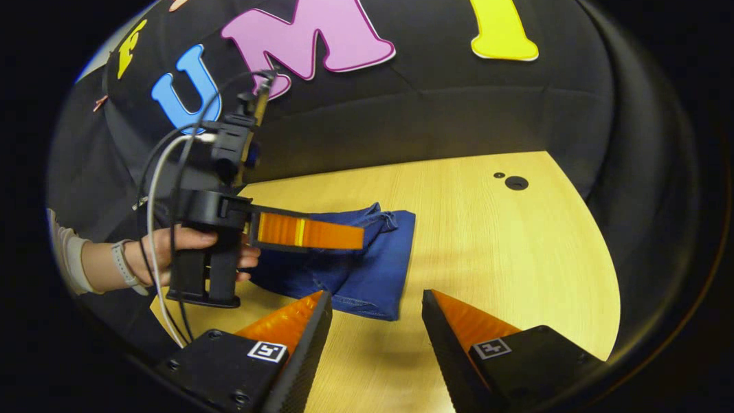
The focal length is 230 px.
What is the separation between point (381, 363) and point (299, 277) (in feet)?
0.699

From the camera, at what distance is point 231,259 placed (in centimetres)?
18.7

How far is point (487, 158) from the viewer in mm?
498

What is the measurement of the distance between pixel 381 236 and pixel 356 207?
135 mm

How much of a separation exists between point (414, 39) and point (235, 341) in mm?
497

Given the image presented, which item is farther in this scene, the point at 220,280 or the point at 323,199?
the point at 323,199

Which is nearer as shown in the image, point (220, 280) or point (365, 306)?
point (220, 280)

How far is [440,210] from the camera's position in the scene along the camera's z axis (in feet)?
1.356

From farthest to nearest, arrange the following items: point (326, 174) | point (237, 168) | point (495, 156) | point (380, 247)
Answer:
point (326, 174), point (495, 156), point (380, 247), point (237, 168)

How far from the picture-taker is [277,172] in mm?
665

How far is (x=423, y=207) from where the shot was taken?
17.21 inches

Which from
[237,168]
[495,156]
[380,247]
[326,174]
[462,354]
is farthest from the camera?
[326,174]

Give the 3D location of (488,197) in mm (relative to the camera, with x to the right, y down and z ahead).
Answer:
(247, -18, 397)

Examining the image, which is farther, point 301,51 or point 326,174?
point 326,174

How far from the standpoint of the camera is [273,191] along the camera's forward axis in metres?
0.693

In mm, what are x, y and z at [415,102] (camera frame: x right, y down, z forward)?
(103, -250, 414)

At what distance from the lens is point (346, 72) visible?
37.4cm

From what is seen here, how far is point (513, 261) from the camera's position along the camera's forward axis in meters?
0.272

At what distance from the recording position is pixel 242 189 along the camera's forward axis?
810mm

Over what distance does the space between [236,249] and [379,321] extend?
0.698 feet

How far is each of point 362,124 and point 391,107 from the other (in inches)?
3.39

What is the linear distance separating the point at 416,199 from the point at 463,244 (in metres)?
0.164

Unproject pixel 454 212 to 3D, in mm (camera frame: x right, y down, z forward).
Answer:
(167, 14, 397)
